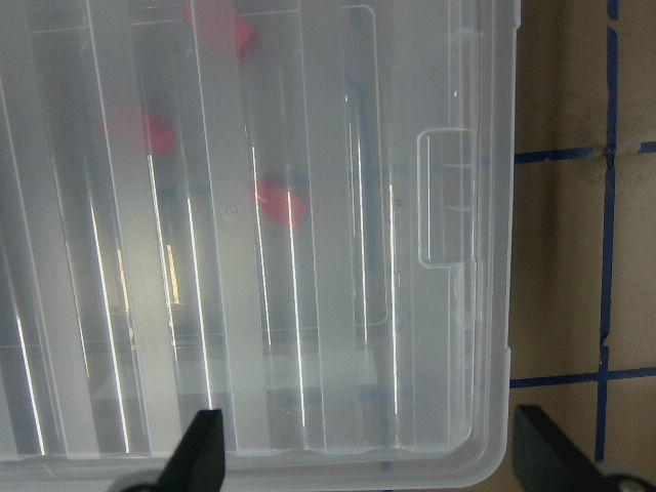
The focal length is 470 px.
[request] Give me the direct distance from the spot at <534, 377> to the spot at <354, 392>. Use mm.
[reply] Approximately 275mm.
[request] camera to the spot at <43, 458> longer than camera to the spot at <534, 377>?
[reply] Nope.
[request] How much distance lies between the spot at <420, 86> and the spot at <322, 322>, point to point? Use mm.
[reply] Approximately 163mm.
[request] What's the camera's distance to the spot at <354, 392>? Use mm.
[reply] Approximately 328mm.
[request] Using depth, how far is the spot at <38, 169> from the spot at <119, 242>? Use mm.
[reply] Approximately 67mm.
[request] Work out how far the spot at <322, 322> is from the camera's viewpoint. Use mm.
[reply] Approximately 318mm.
